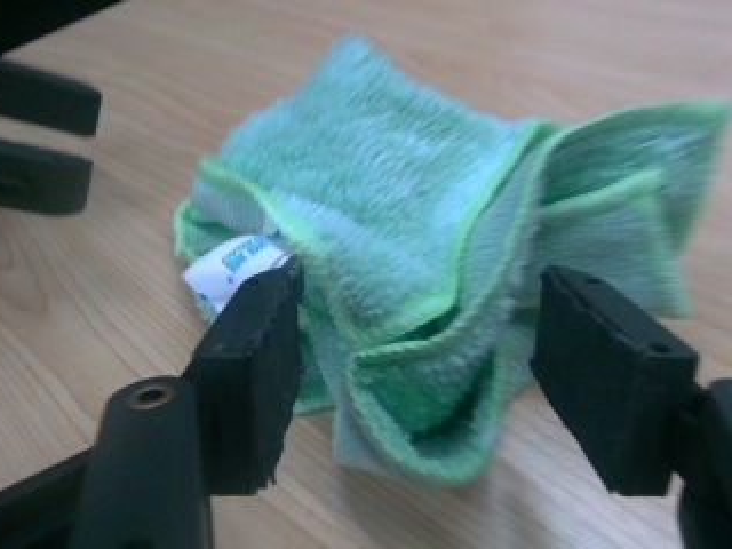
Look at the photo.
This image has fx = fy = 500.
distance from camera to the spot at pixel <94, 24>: 43.7 centimeters
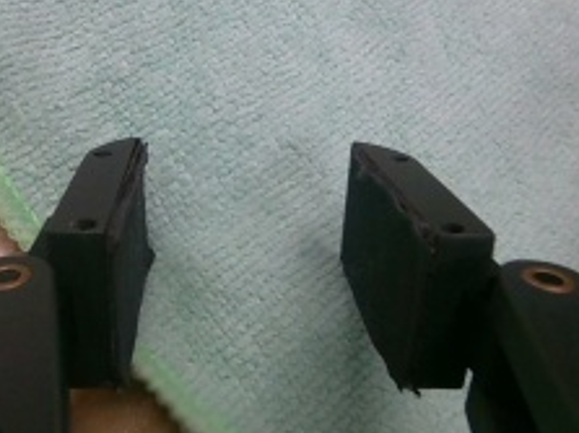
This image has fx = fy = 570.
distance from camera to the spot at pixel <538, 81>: 16.5 centimeters
